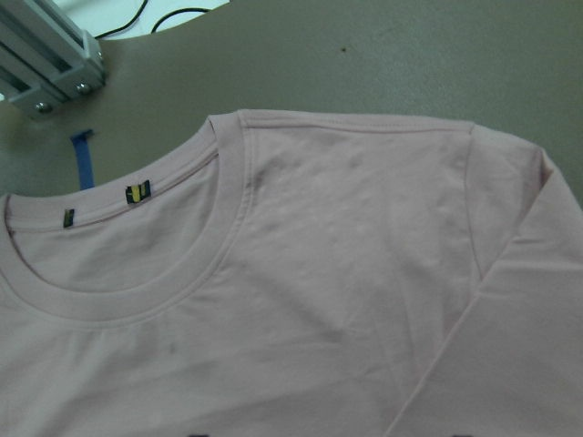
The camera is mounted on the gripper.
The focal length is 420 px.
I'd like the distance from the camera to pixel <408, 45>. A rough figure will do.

Around 25 centimeters

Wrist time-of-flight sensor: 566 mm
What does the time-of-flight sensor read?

566 mm

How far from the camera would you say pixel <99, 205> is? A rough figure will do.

Around 27 centimeters

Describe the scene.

A pale pink shirt with a round neckline lies on a dull grey-brown surface. A metal frame piece with bolts stands in the upper left corner, near a strip of blue tape. Dark cables run over a white area at the top.

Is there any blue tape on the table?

Yes, there is a strip of blue tape on it.

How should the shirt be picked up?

Pinch the fabric gently.

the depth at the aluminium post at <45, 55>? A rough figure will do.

Around 26 centimeters

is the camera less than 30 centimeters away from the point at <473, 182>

Yes

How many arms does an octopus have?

Eight

